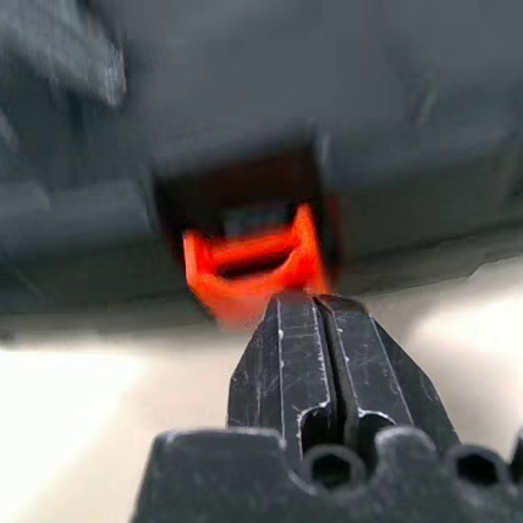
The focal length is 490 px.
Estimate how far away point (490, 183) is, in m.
0.093
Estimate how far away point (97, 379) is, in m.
0.152
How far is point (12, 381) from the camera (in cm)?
15.9
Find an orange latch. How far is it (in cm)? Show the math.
Pixel: (236, 299)
Opposite edges: (189, 285), (320, 254)
Apparent span = √((320 - 189)² + (285 - 254)²) = 135 px
Physical span ≈ 2.7 cm
Depth = focal length × physical span / apparent span = 490 × 2.7 / 135 = 9.8 cm
